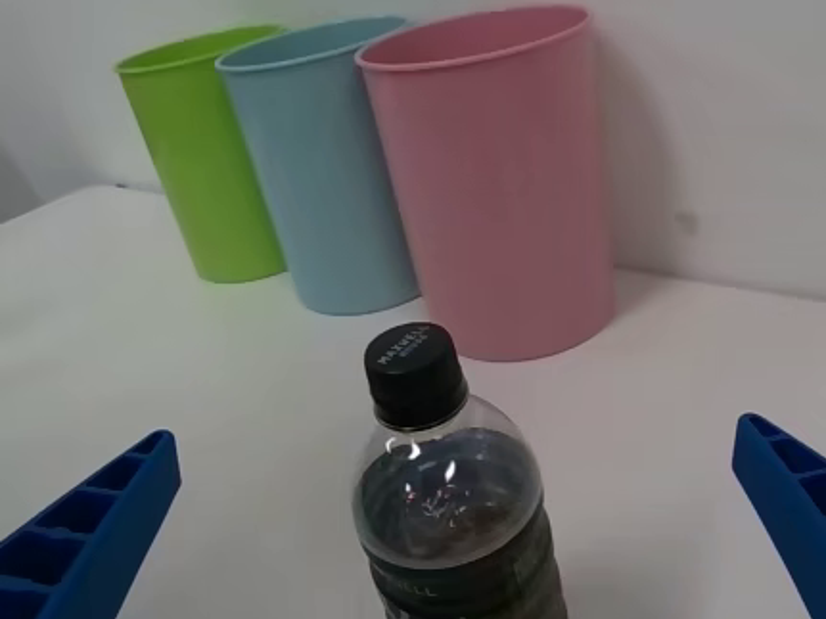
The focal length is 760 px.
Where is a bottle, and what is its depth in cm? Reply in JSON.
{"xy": [455, 529], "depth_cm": 24.8}
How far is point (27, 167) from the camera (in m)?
1.294
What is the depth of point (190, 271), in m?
0.798
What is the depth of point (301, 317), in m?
0.664
